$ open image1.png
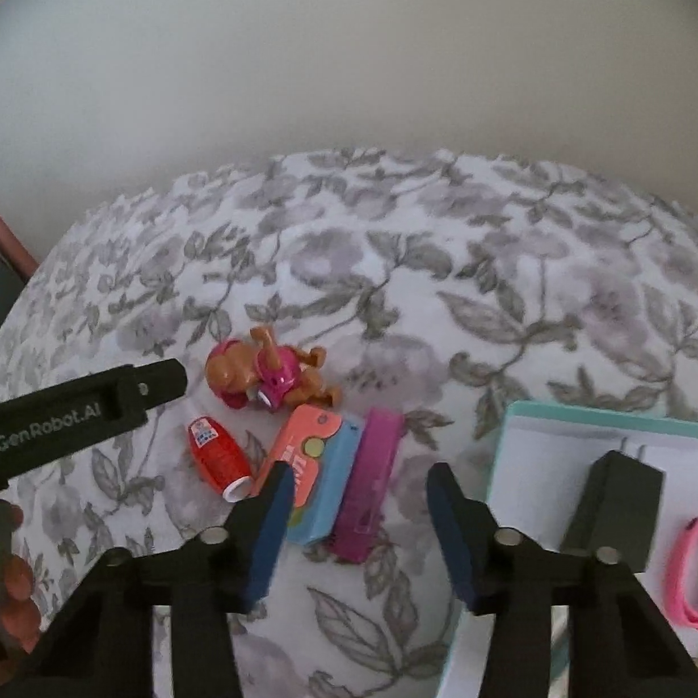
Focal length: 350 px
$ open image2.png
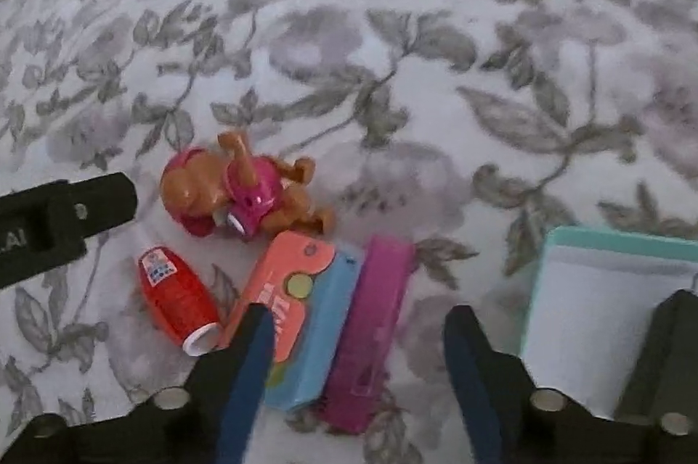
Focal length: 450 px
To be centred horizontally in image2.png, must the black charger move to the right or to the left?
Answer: Left
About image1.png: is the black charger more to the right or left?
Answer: Right
